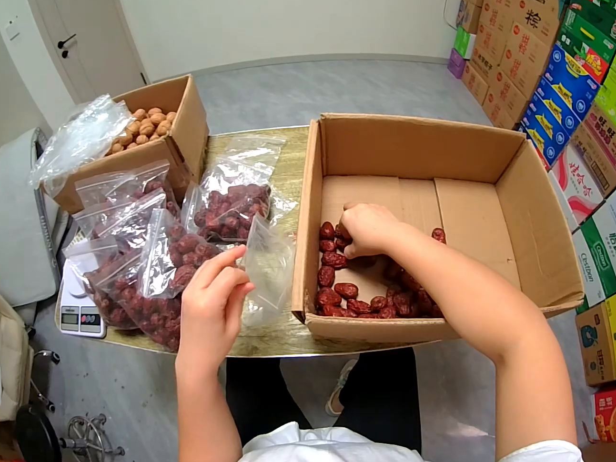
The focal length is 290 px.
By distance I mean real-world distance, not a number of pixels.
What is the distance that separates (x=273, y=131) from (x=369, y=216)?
40.9 cm

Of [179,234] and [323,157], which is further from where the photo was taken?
[323,157]

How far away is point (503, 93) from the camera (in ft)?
4.986

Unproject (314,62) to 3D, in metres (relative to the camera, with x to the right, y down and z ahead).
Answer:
(0.035, -1.498, 2.301)

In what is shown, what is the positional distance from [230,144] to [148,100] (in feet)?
0.823

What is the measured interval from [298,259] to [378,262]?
18.1cm

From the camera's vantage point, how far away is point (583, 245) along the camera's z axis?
3.194 ft

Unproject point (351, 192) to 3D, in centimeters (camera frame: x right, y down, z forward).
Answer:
(8.5, -7.5, 56.9)

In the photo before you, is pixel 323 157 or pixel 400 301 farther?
pixel 323 157

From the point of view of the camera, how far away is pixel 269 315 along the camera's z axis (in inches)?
18.58

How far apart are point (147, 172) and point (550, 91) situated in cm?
189.6

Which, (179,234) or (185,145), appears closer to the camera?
(179,234)

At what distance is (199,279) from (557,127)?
1.787 m

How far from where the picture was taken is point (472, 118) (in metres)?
1.771

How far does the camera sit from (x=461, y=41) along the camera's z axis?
1.831 meters

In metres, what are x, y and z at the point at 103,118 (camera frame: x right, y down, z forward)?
(-0.493, -0.261, 0.535)

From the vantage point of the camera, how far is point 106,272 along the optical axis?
40.0 centimetres

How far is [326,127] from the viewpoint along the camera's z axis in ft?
1.583

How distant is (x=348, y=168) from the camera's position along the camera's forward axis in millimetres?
575

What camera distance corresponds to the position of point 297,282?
1.110 ft

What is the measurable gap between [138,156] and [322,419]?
99.8cm
